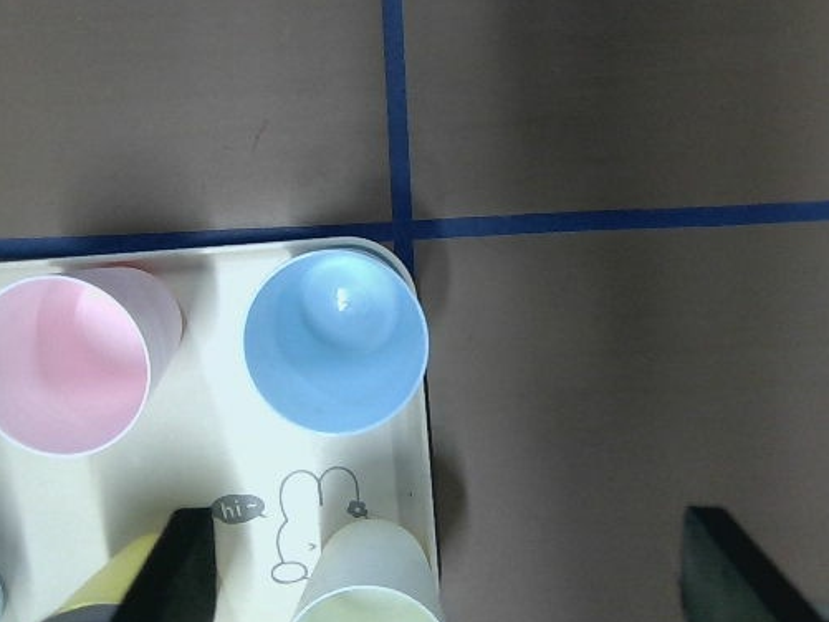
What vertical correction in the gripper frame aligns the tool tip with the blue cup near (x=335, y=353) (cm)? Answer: The TCP, moving up or down in the tool frame to center on the blue cup near (x=335, y=353), needs to go 2.2 cm down.
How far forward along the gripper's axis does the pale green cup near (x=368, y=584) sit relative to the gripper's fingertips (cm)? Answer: 15.9 cm forward.
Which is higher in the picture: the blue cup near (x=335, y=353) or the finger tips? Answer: The blue cup near (x=335, y=353) is higher in the picture.
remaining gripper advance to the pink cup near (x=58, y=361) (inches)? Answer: It's 8.1 in.
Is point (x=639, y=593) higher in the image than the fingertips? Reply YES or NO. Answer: NO.
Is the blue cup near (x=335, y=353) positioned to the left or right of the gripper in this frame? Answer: Going by the photo, left.
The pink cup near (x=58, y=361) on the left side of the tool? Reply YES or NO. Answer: YES
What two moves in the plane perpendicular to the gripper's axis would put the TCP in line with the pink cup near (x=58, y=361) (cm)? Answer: It's 17.6 cm left and 2.0 cm down in the gripper's frame.
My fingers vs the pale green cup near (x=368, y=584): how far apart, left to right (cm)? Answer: From here, 2.6 cm left.
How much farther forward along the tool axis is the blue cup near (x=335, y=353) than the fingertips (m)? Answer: Looks like 0.228 m.
